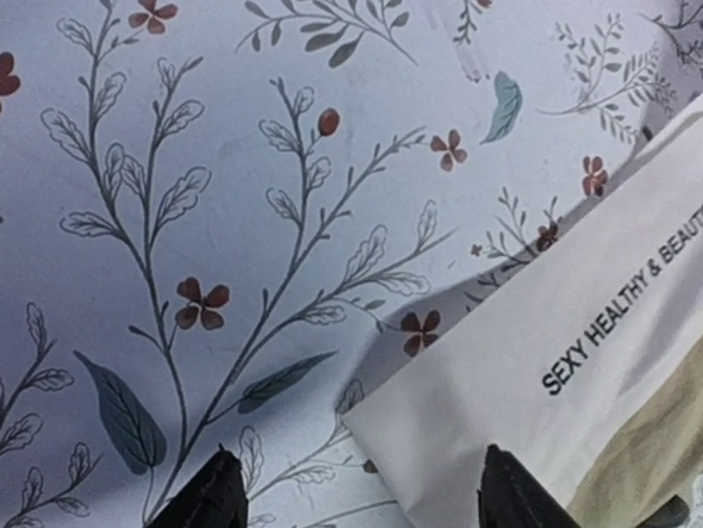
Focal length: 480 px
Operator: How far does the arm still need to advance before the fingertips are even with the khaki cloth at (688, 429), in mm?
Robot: In the gripper's forward direction, the gap from the tips to the khaki cloth at (688, 429) measures 46 millimetres.
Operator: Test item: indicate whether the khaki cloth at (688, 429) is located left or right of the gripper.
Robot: Relative to the end effector, the khaki cloth at (688, 429) falls on the right.
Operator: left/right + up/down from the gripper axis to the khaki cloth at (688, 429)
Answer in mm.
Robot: In the gripper's own frame, pointing the fingers straight at the khaki cloth at (688, 429) calls for a shift of 139 millimetres right and 57 millimetres down.
